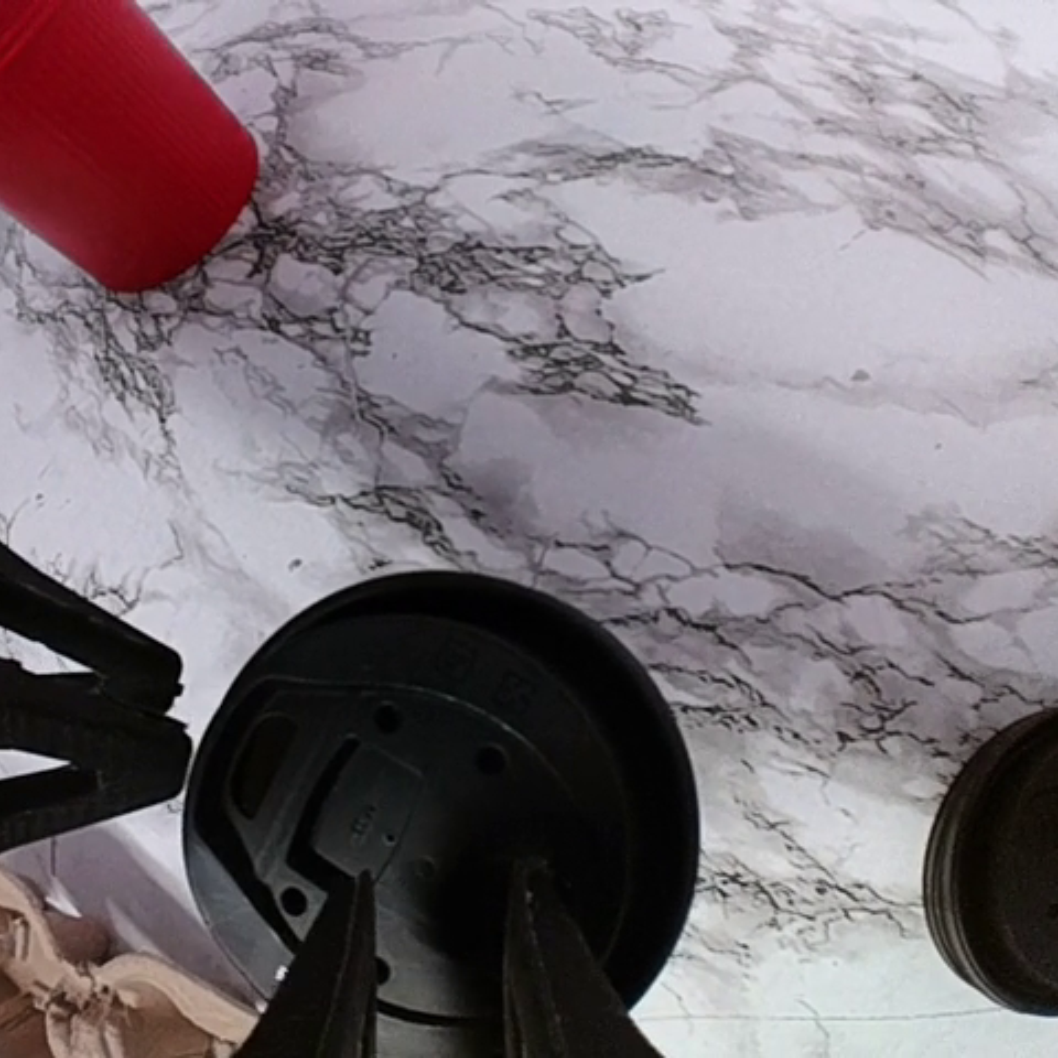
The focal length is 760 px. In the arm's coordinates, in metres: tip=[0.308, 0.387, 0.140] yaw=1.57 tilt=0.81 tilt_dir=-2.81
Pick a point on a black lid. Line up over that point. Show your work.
Black lid: pixel (1039, 860)
Where the gripper would land: (455, 898)
Gap right in the picture ≈ 0.128 m
Gap up in the picture ≈ -0.022 m (as if seen from straight overhead; perspective puts the point's pixel above the landing spot)
Picture right, in the arm's axes = (cos(yaw), sin(yaw)) = (cos(1.57), sin(1.57)) = (0.001, 1.000)
Picture up, in the arm's axes = (-sin(yaw), cos(yaw)) = (-1.000, 0.001)
Move = gap right · picture right + gap up · picture up = 0.128 · (0.001, 1.000) + (-0.022) · (-1.000, 0.001) = (0.022, 0.128) m
New position = tip + move = (0.308, 0.387) + (0.022, 0.128) = (0.330, 0.515) m
Distance to move = √(0.022² + 0.128²) = 0.130 m
Already lined up (within 0.02 m)? 0.130 ≥ 0.02, so no
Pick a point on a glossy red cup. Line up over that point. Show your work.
Glossy red cup: pixel (69, 111)
Where the gripper would land: (455, 898)
Gap right in the picture ≈ -0.148 m
Gap up in the picture ≈ 0.236 m
Picture right, in the arm's axes = (cos(yaw), sin(yaw)) = (cos(1.57), sin(1.57)) = (0.001, 1.000)
Picture up, in the arm's axes = (-sin(yaw), cos(yaw)) = (-1.000, 0.001)
Move = gap right · picture right + gap up · picture up = -0.148 · (0.001, 1.000) + 0.236 · (-1.000, 0.001) = (-0.236, -0.148) m
New position = tip + move = (0.308, 0.387) + (-0.236, -0.148) = (0.072, 0.239) m
Distance to move = √((-0.236)² + (-0.148)²) = 0.279 m
Already lined up (within 0.02 m)? 0.279 ≥ 0.02, so no
